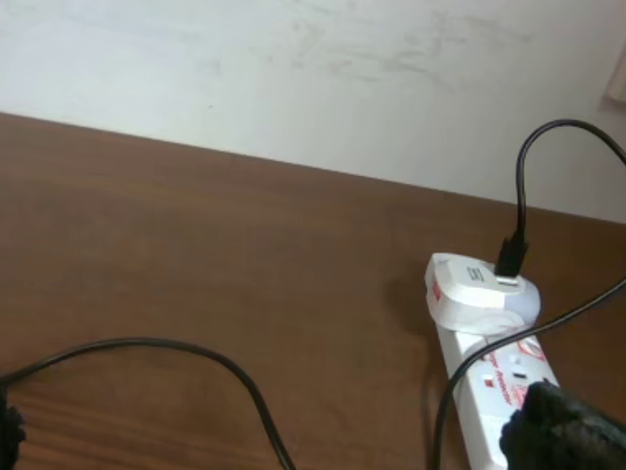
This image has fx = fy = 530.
Input: Say the depth of point (211,467). Report lengths in cm.
Output: roughly 27.5 cm
Input: How far are point (135,189) and point (557,280) from each other (cm)?
Output: roughly 40.9 cm
Input: How much distance separates the camera from point (557,280) (cm)?
Output: roughly 52.0 cm
